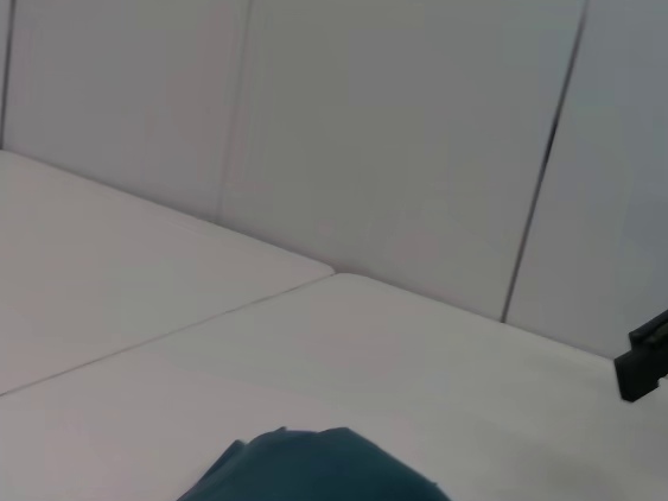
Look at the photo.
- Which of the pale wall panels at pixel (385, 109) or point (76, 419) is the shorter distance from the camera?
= point (76, 419)
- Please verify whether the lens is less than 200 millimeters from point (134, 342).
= no
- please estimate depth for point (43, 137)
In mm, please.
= 1042
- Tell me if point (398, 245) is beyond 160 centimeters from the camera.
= no
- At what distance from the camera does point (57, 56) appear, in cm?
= 100.7
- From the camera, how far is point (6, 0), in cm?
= 101.5
